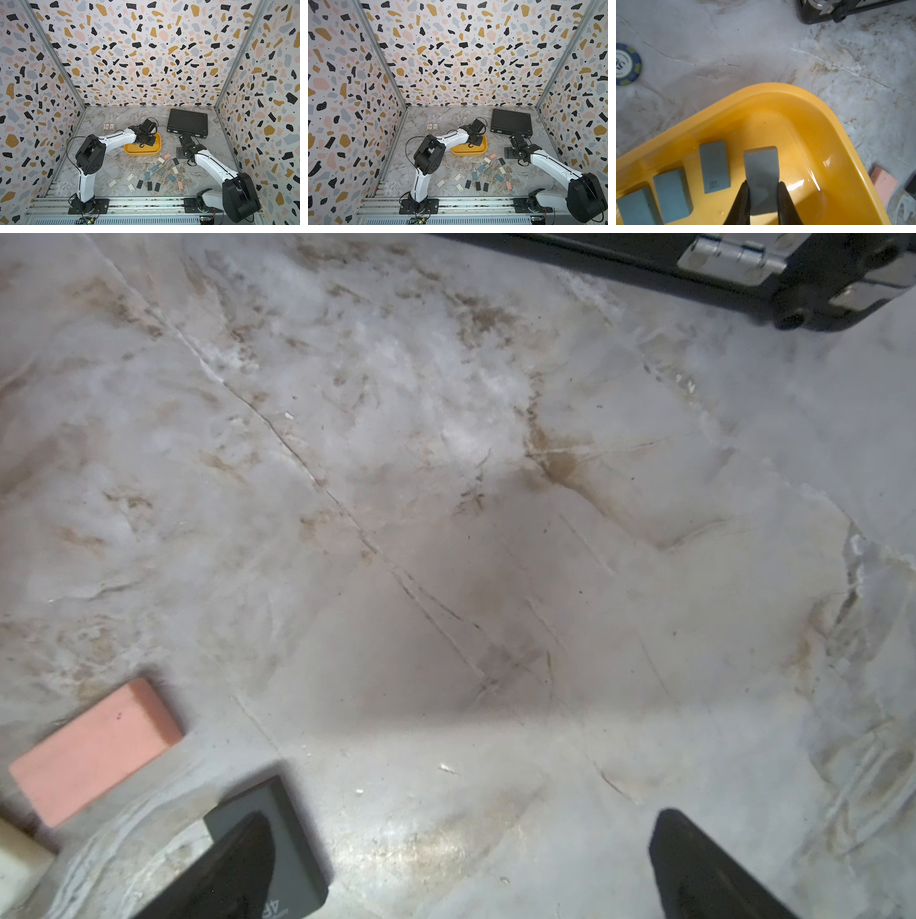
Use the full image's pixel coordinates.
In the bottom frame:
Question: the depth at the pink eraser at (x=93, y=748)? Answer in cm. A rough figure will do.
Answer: Roughly 14 cm.

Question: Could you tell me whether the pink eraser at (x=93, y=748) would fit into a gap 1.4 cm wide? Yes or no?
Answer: No.

